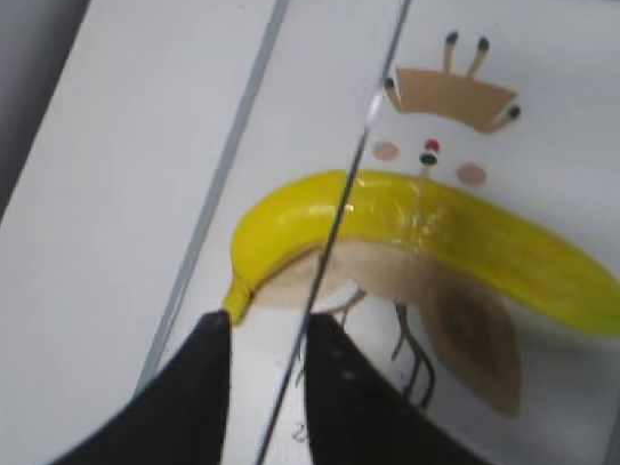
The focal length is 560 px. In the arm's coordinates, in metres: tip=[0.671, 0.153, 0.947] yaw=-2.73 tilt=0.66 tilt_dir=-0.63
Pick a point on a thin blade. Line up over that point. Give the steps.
Thin blade: at (345, 194)
Where the gripper would land: (387, 340)
Offset right in the image ≈ -0.016 m
Offset up in the image ≈ 0.070 m
Image right, in the arm's axes = (cos(yaw), sin(yaw)) = (cos(-2.73), sin(-2.73)) = (-0.916, -0.400)
Image up, in the arm's axes = (-sin(yaw), cos(yaw)) = (0.400, -0.916)
Move = offset right × image right + offset up × image up = -0.016 × (-0.916, -0.400) + 0.070 × (0.400, -0.916) = (0.043, -0.058) m
Target = tip + move = (0.671, 0.153) + (0.043, -0.058) = (0.714, 0.095) m
Distance to move = √(0.043² + (-0.058)²) = 0.072 m
Already lined up (within 0.02 m)? 0.072 ≥ 0.02, so no
